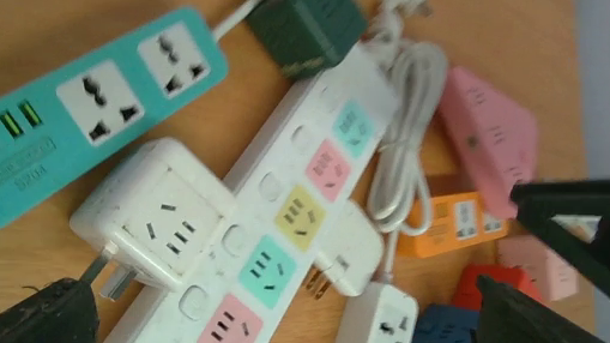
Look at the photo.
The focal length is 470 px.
Which way do you tap the dark green plug, right or left in this view, to close the gap between it and the teal power strip?
left
Shifting the gripper to the camera's right: is that moving closer to the teal power strip?
no
